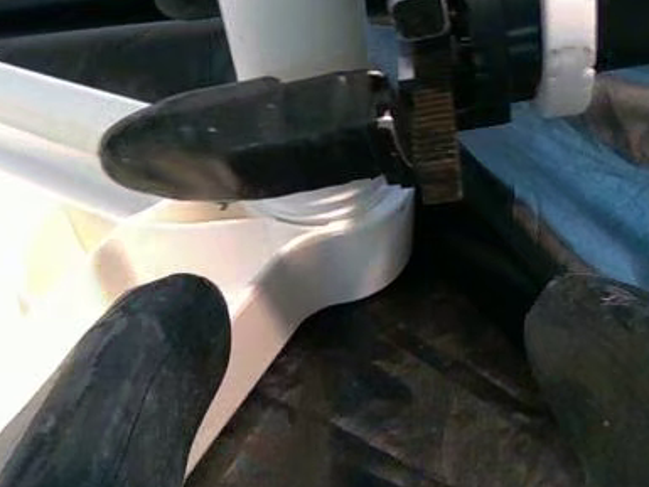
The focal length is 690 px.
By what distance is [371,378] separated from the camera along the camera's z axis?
17.8 centimetres

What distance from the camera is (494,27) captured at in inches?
5.32

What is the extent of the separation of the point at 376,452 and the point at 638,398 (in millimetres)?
99

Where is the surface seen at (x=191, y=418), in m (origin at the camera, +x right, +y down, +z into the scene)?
(-0.016, 0.021, 0.082)

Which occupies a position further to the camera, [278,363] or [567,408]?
[278,363]

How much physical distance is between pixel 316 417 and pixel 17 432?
11.3 centimetres

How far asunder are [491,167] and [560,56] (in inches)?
2.56

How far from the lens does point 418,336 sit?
0.18 metres

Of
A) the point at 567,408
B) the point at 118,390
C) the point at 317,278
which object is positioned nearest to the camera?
the point at 118,390

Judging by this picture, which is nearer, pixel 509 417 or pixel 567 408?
pixel 567 408

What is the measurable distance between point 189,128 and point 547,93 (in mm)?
82

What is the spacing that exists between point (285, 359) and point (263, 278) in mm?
27

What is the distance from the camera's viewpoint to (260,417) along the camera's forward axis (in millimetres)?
174

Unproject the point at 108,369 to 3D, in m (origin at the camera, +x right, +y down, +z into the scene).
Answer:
(-0.023, 0.013, 0.071)

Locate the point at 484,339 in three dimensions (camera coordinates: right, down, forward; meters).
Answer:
(0.043, 0.026, 0.182)

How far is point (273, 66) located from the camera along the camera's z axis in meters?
0.17

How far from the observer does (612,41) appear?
0.14 m

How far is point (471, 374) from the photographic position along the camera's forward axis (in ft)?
0.57

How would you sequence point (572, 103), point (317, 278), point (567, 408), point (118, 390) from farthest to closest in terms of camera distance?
point (317, 278) > point (572, 103) > point (567, 408) > point (118, 390)

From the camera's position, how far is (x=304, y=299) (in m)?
0.19

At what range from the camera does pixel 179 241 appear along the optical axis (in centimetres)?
19.3

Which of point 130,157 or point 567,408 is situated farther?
point 130,157
